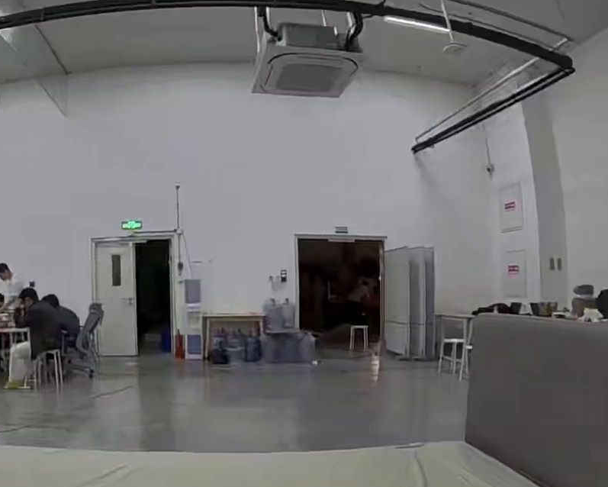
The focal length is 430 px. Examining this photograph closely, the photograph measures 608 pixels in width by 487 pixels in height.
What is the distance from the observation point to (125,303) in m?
6.711

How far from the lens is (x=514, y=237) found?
7939 millimetres

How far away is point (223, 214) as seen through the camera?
23.837 ft

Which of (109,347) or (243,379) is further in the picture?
(109,347)

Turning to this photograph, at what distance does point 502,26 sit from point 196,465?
716.5 cm

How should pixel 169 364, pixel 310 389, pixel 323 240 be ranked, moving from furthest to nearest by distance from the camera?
pixel 323 240, pixel 169 364, pixel 310 389

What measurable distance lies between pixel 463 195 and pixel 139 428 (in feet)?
24.334

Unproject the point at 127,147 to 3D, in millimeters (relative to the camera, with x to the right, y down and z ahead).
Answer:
(-2937, -1746, 7014)

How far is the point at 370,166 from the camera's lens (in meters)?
8.026

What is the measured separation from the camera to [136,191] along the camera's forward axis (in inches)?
274.16

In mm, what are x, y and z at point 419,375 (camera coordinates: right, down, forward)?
(1632, 1698, 5713)

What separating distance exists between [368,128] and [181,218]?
3.818m

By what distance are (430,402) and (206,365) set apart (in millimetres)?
3404

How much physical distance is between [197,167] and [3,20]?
4396 mm

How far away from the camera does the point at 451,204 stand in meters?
8.357

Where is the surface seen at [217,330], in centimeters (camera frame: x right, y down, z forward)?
(-133.1, 135.0, 661.1)

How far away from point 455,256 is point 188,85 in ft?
18.912

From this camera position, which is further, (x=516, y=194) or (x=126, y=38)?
(x=516, y=194)

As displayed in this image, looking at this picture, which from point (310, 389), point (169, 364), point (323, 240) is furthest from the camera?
point (323, 240)

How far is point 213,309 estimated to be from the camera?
702.7cm

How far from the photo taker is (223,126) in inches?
293.65

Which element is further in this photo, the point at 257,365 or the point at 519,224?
the point at 519,224

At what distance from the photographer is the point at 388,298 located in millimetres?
7430
